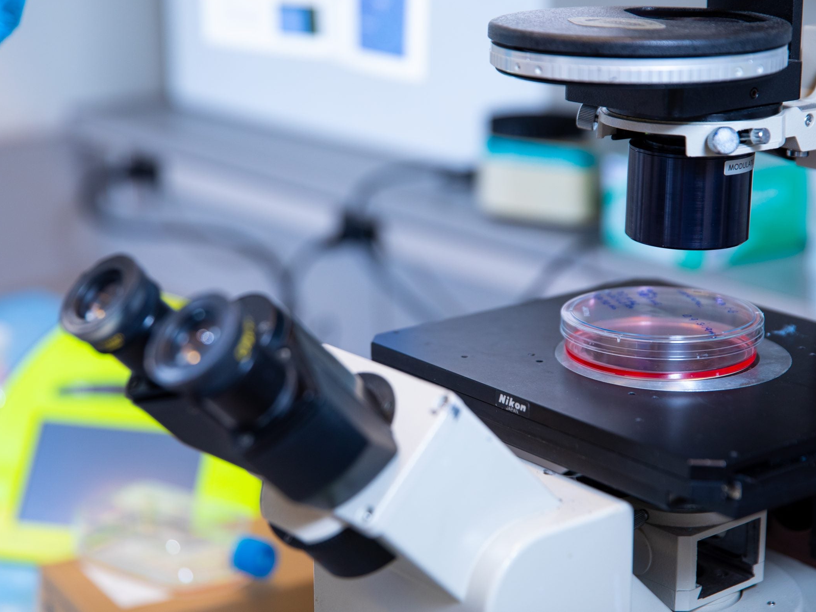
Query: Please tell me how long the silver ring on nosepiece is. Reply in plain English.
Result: It measures roughly 5.0 inches.
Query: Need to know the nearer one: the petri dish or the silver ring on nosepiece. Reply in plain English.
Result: The silver ring on nosepiece, I think.
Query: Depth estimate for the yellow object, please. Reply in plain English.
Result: It's about 45.6 inches away.
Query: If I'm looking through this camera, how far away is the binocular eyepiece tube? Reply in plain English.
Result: I'd say 23.8 inches.
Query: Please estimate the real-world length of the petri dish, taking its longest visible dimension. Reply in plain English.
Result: close to 3.9 inches
